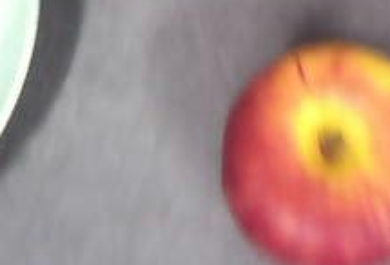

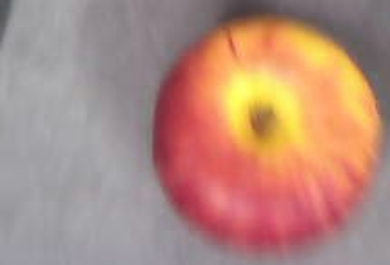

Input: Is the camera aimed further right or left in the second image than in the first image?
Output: Right.
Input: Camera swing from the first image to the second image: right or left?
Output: Right.
